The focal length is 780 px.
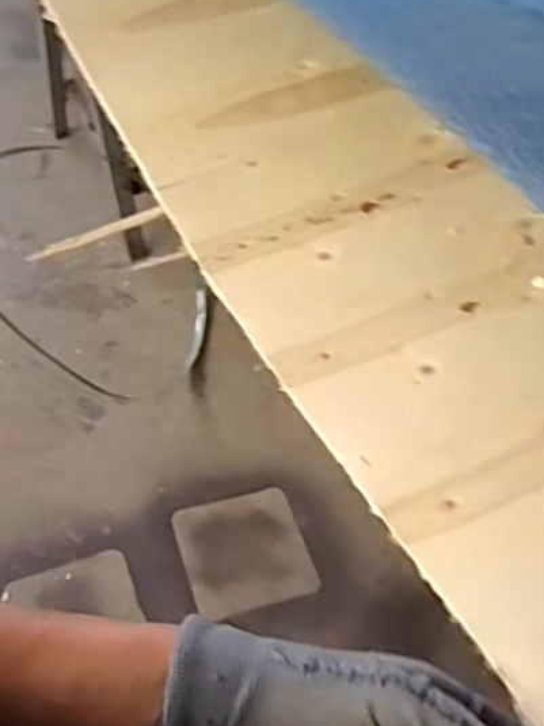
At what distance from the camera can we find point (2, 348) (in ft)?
3.888

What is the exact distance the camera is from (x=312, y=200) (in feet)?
2.043

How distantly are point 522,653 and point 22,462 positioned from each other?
873 mm

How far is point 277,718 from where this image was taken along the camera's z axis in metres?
0.333

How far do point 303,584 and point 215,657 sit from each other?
68.6 centimetres

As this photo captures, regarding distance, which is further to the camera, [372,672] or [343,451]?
[343,451]

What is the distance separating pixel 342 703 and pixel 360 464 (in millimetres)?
153

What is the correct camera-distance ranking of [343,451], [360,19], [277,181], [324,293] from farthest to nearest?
[277,181] > [324,293] > [343,451] > [360,19]

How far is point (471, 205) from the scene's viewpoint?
61.3cm

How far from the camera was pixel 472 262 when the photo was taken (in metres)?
0.576

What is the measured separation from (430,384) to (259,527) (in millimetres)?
606

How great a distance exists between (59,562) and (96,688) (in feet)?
2.241

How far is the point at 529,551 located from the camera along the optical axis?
416mm

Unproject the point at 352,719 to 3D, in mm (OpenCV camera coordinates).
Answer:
(31, 147, 324)

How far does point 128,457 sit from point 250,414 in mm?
190

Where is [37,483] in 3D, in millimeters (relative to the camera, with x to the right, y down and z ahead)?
(-342, 176, 1090)

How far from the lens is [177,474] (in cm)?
110.1

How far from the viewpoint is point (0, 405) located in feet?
3.760

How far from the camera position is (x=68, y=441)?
3.703 feet

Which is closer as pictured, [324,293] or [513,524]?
[513,524]

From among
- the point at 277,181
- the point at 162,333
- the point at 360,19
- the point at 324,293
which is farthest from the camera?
the point at 162,333

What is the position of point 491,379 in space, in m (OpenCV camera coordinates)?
(0.131, 0.010, 0.496)

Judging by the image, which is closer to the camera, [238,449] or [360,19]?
[360,19]
